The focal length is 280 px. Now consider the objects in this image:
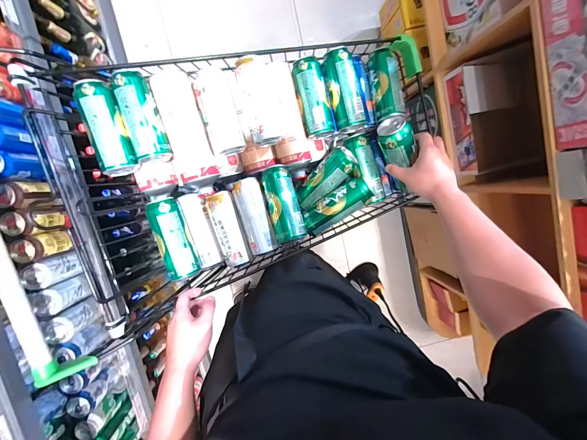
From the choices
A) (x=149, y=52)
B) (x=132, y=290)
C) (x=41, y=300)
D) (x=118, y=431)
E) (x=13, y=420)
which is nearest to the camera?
(x=13, y=420)

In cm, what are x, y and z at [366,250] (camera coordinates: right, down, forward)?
(38.6, 15.9, 145.3)

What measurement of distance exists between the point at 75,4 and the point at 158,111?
86.7 centimetres

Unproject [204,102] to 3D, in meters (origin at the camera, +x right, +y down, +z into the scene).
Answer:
(-0.184, -0.243, 0.568)

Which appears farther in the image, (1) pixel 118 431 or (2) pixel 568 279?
(1) pixel 118 431

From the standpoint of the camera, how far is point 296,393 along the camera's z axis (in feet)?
0.929

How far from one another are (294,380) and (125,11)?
1.625 meters

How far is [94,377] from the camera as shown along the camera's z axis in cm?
73.9

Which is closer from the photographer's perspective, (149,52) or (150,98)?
(150,98)

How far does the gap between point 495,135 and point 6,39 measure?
1474 millimetres

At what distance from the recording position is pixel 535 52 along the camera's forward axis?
22.89 inches

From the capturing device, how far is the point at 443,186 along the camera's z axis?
0.465 metres

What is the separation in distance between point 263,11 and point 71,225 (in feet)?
4.017

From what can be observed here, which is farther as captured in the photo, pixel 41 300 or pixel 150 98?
pixel 41 300

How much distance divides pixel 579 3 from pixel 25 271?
4.188 feet

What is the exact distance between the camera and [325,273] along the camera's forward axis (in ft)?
1.762

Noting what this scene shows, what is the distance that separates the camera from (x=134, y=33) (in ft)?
4.100

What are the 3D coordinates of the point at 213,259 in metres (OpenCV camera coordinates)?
(-0.178, 0.087, 0.619)

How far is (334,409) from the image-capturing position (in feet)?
0.820

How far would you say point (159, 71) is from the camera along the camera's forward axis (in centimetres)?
54.0

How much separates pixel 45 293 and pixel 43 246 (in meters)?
0.113

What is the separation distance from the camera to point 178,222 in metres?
0.559

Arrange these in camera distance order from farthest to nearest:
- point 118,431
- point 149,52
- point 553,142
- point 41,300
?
point 149,52
point 118,431
point 41,300
point 553,142
